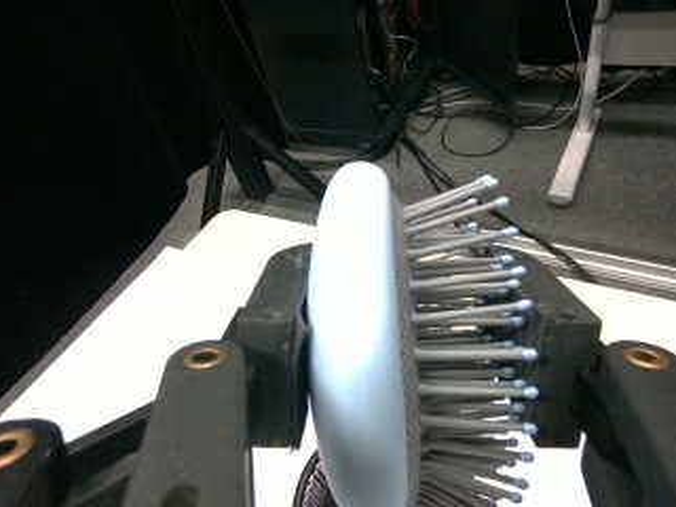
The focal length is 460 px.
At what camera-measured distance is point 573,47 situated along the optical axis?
5.380 feet

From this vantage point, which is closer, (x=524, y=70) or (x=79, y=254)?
(x=79, y=254)

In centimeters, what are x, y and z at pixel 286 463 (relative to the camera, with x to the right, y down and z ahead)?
(-3.8, 15.5, 34.0)

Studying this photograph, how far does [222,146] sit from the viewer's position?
57.49 inches

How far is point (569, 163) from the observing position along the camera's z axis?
54.69 inches

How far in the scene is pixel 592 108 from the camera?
142.4 centimetres

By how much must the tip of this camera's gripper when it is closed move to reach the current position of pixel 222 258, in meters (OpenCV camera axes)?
(-0.149, 0.000, 0.436)

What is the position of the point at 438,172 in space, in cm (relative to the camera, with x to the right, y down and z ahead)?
(34.3, -27.7, 155.0)

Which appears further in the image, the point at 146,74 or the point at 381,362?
the point at 146,74

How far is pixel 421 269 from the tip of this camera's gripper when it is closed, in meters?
0.02

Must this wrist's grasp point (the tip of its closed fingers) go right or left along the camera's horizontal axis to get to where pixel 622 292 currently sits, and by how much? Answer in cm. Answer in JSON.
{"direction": "right", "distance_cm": 23.7}

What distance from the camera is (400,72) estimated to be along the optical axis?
5.736 feet

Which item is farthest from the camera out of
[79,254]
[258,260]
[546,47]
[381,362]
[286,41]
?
[546,47]

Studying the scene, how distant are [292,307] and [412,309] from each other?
0.94 inches

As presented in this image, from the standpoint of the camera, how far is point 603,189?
1340mm

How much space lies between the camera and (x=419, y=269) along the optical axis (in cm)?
9.3

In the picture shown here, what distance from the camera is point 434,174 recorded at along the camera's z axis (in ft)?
5.09

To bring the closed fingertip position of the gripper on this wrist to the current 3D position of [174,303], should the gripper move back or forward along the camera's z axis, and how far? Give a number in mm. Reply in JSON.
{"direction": "forward", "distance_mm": 374}

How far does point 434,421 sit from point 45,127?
4.067ft

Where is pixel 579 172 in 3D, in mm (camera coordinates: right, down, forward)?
(740, -249, 1363)

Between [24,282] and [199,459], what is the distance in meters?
1.29

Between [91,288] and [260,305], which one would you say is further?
[91,288]

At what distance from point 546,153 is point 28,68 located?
1.46m

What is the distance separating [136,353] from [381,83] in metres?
1.45

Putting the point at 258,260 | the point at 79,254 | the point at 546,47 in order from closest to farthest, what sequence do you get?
1. the point at 258,260
2. the point at 79,254
3. the point at 546,47

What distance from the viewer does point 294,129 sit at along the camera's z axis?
1774mm

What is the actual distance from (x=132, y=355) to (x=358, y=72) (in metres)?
1.29
